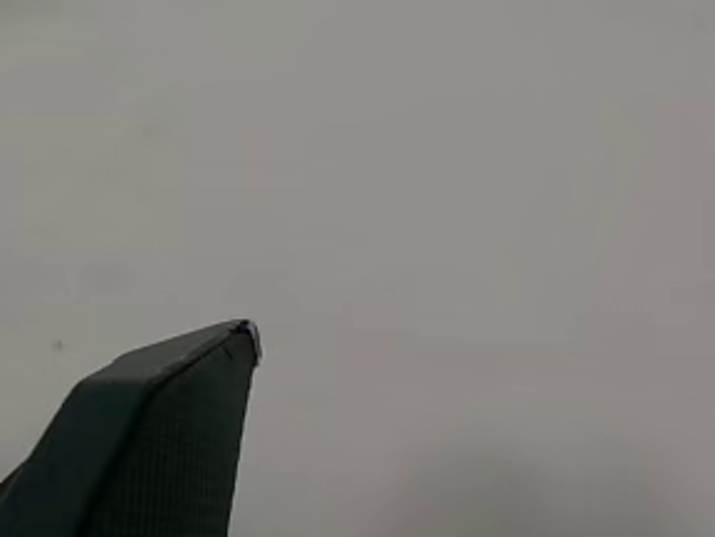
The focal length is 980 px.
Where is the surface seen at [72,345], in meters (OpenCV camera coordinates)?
(-0.048, 0.013, 0.175)

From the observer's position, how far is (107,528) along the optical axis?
0.069 m

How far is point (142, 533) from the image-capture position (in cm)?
7.4

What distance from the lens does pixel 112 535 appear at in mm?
70

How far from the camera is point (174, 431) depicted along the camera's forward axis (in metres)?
0.082

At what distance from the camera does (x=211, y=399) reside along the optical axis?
0.304 feet

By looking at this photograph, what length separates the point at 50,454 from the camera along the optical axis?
74mm

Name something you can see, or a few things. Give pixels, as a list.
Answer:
- bare beige table [523, 92]

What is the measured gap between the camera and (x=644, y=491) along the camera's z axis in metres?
0.149

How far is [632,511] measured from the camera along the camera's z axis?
145 millimetres
